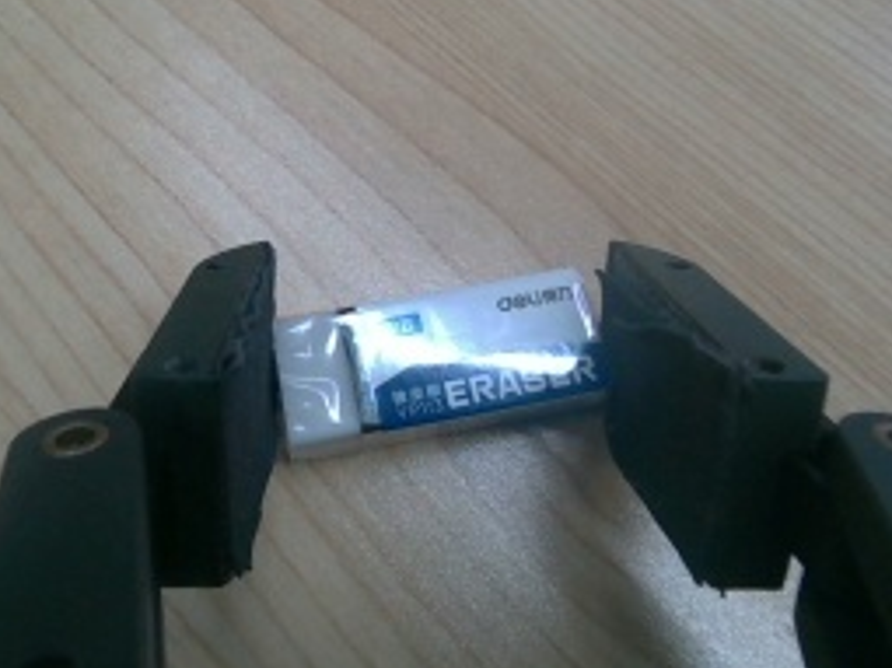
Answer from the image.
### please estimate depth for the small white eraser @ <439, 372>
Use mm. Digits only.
85

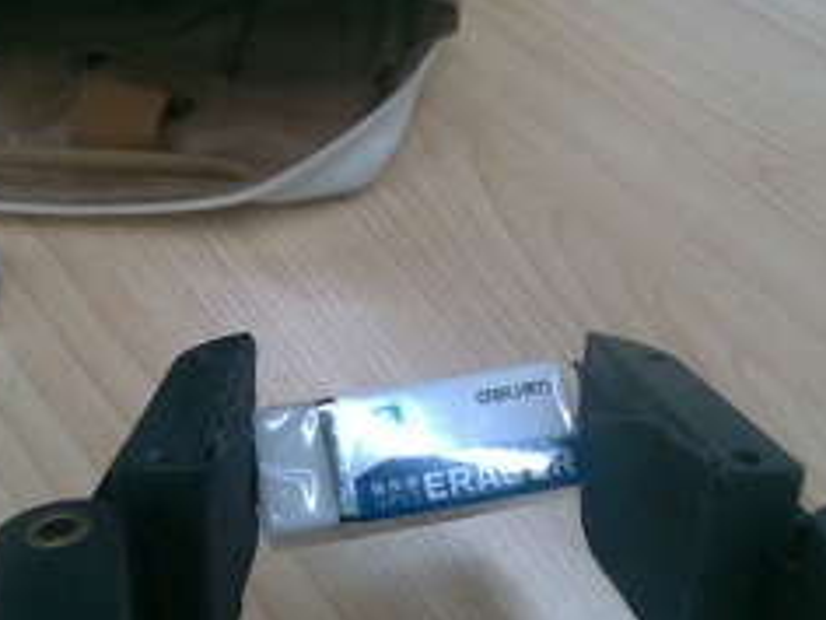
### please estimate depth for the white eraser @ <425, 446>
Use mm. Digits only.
85

